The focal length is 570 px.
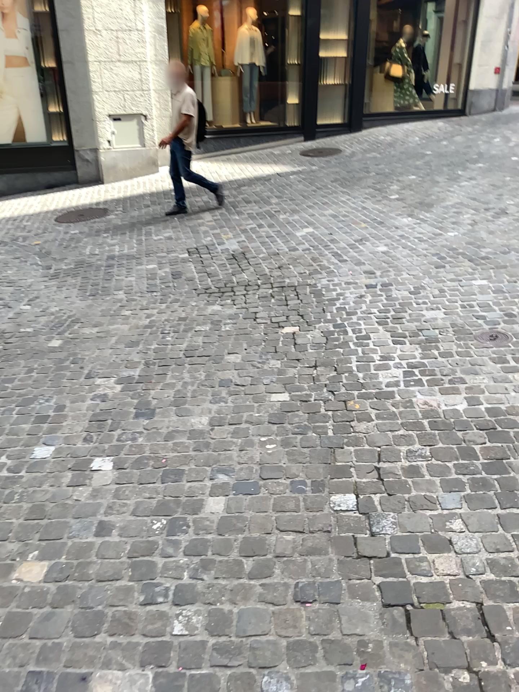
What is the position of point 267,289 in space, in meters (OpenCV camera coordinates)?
(0.07, -0.40, 4.64)

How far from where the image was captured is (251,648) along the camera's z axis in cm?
165

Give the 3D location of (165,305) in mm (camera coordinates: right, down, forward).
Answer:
(-732, -258, 4500)

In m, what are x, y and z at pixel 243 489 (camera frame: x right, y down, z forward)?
(-0.06, 0.61, 2.32)

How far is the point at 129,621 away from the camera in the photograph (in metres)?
1.76

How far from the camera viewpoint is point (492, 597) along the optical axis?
174 cm

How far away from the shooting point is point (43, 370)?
141 inches

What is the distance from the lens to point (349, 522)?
209 cm

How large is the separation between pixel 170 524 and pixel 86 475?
0.54 m

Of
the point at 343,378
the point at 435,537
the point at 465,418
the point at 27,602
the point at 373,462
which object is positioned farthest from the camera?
the point at 343,378

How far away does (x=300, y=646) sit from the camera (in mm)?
1644

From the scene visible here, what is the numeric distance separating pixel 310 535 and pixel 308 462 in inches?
17.3

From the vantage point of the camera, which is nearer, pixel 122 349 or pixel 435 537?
pixel 435 537

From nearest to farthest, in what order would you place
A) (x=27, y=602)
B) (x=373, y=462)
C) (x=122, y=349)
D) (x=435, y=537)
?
(x=27, y=602) → (x=435, y=537) → (x=373, y=462) → (x=122, y=349)

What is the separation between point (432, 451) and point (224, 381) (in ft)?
4.01

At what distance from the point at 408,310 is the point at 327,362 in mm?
922

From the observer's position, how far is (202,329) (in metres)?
3.96

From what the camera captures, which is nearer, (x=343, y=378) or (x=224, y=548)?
(x=224, y=548)

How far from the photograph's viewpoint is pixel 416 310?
3900mm

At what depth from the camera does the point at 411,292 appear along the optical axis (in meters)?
4.24

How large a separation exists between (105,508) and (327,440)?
39.0 inches

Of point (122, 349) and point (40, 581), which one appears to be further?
point (122, 349)

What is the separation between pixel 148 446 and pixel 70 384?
94 cm
